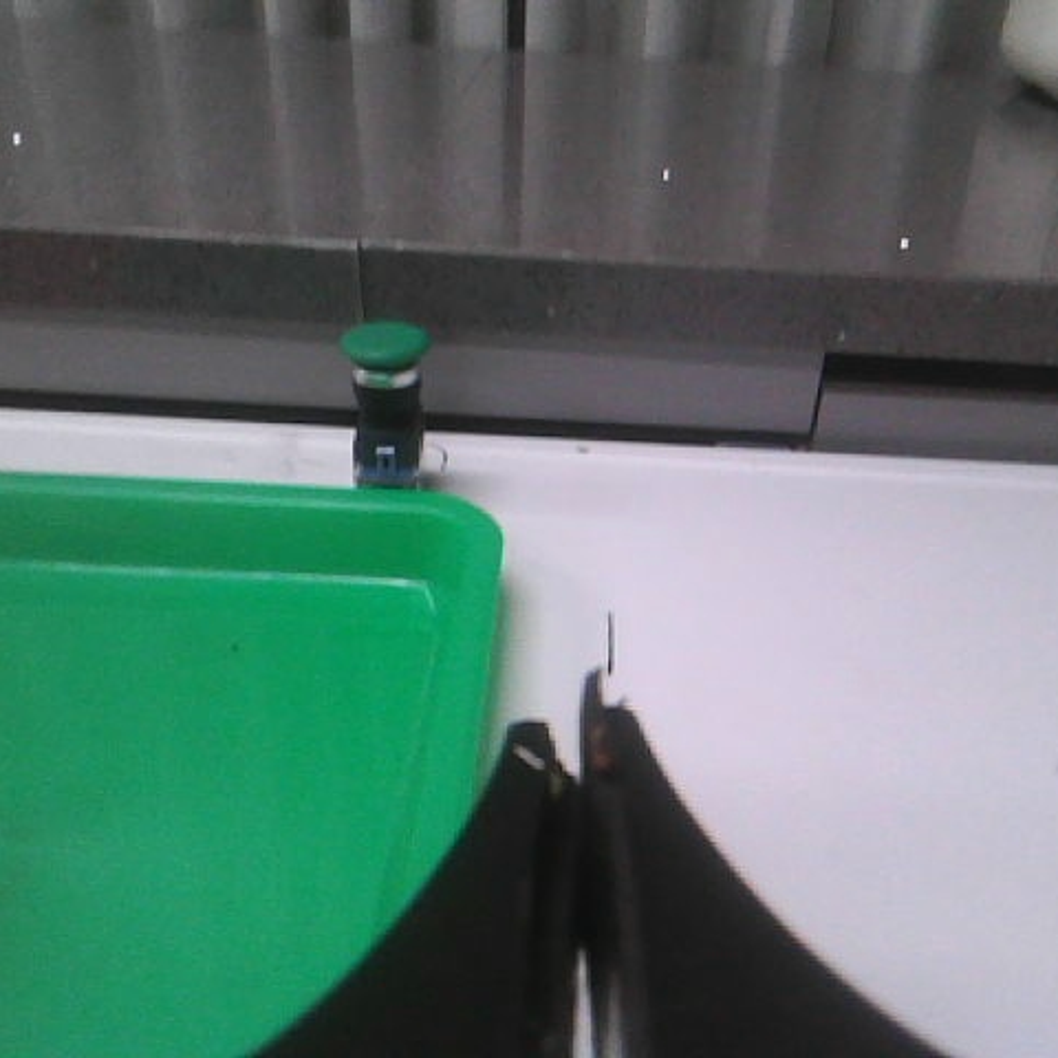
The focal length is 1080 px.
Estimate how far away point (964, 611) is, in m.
0.439
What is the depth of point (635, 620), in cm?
42.5
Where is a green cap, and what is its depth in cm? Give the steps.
Position in the image: (378, 347)
Edges: (342, 347), (428, 347)
Size in the image = 428 - 342 = 86 px
True size ~ 3.6 cm
Depth = focal length * true size / size in the image = 1080 * 3.6 / 86 = 45.2 cm
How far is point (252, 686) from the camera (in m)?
0.377
